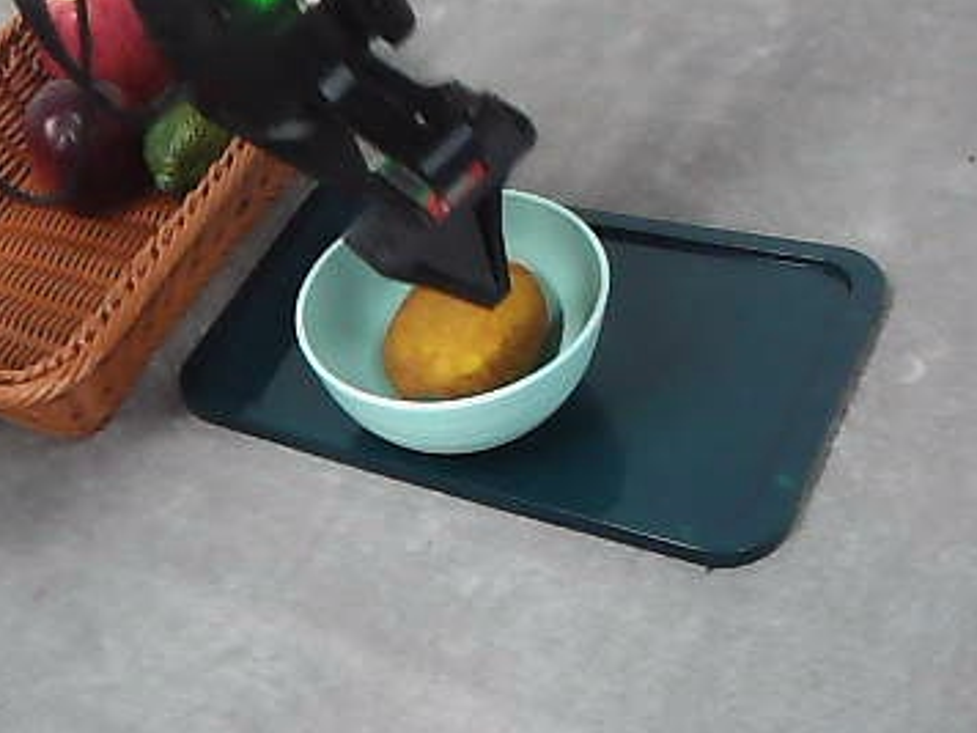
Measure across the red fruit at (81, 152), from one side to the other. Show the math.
Actual size ≈ 5.0 cm
Opposite edges: (55, 191), (111, 109)
Apparent size = √((111 - 55)² + (191 - 109)²) = 99 px
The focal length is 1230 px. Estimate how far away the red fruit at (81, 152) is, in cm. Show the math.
Depth = focal length · actual size / apparent size = 1230 · 5.0 / 99 = 62.1 cm
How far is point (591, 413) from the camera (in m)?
0.492
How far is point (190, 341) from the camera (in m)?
0.576
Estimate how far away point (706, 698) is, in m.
0.414
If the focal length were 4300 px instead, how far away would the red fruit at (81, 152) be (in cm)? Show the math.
Depth = focal length · actual size / apparent size = 4300 · 5.0 / 99 = 217.2 cm
